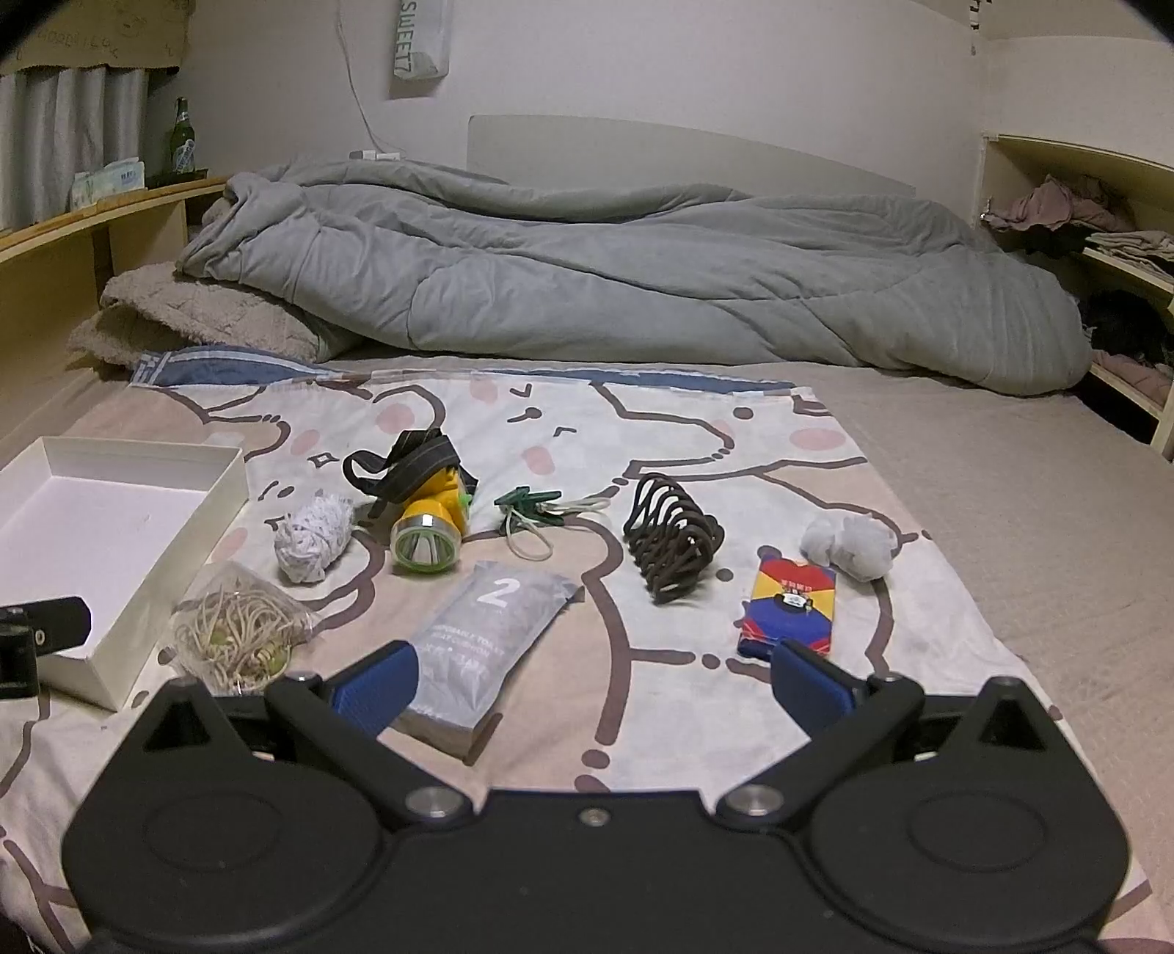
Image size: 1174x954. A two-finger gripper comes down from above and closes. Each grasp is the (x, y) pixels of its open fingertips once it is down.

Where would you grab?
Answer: [[534, 525], [572, 498]]

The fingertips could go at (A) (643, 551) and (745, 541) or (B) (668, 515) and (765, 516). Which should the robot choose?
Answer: A

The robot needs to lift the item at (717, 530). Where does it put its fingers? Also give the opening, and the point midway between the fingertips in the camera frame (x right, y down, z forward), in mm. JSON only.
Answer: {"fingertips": [[625, 505], [733, 544]], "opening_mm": 90, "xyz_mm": [60, 10, 414]}

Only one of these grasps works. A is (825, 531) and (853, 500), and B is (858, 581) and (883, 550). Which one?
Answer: B

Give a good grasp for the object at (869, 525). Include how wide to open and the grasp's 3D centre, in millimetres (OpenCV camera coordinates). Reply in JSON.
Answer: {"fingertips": [[816, 553], [898, 559]], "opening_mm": 80, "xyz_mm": [204, 36, 395]}

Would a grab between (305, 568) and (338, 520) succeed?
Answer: No

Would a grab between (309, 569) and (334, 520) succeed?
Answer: No

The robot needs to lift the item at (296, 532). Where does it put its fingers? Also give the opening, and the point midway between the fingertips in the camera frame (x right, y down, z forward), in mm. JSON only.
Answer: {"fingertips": [[271, 541], [358, 564]], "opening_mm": 88, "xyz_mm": [-215, 31, 370]}

